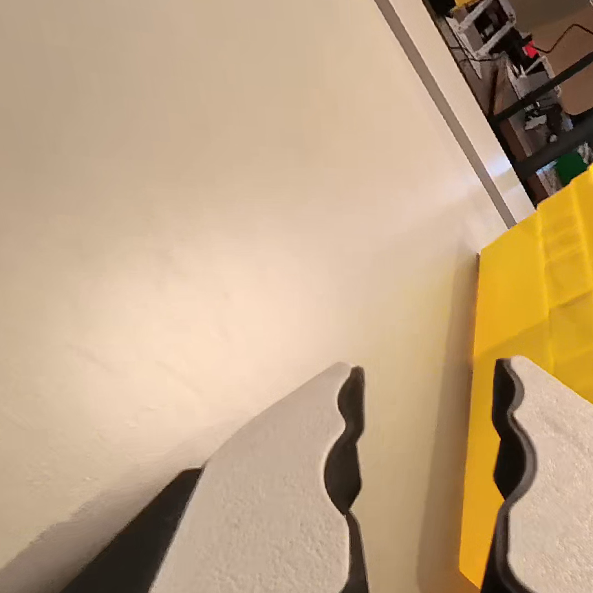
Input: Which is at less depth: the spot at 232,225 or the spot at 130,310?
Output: spot at 130,310
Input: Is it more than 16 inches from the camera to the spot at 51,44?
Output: no
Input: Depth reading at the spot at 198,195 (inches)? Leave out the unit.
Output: 7.6
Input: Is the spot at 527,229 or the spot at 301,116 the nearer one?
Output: spot at 301,116
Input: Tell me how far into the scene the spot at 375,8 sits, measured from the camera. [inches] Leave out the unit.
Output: 18.0
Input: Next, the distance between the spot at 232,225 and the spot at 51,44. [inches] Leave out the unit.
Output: 2.4
